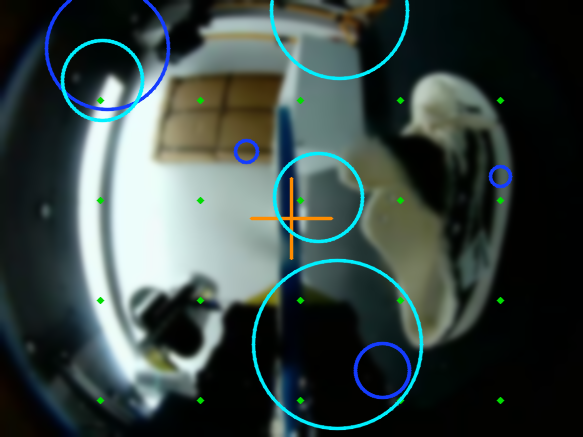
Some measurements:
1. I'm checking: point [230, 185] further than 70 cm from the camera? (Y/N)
Y
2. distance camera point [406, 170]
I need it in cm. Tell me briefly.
7.8 cm, roughly.
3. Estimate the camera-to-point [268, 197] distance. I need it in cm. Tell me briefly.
The depth is 150.3 cm.
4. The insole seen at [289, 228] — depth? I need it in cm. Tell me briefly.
The insole seen at [289, 228] sits about 7.5 cm away.
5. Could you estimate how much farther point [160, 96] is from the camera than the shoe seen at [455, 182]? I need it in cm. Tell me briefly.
My estimate is 119.6 cm.
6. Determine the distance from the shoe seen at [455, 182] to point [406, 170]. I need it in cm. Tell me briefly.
Around 3.7 cm, point to point.
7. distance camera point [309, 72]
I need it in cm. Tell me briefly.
The camera is 29.8 cm from point [309, 72].
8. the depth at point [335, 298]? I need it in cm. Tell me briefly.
Roughly 41.7 cm from the viewpoint.
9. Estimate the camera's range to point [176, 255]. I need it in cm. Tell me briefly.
Roughly 142.1 cm from the viewpoint.
